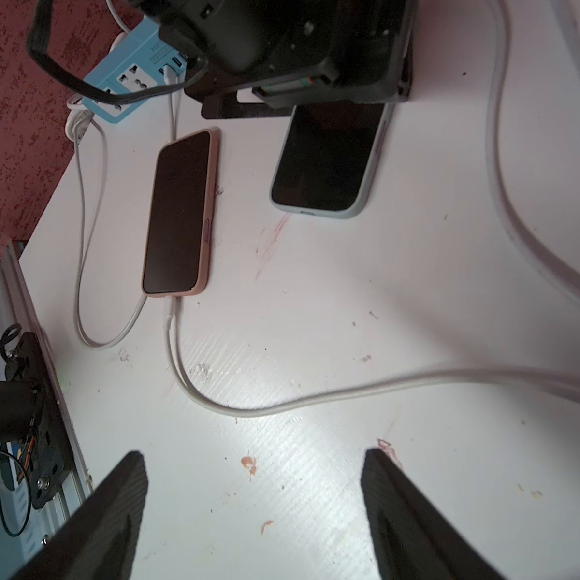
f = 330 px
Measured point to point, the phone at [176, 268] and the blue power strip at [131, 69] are 0.234m apart.
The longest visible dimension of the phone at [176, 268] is 0.148m.
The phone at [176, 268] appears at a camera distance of 0.293m.
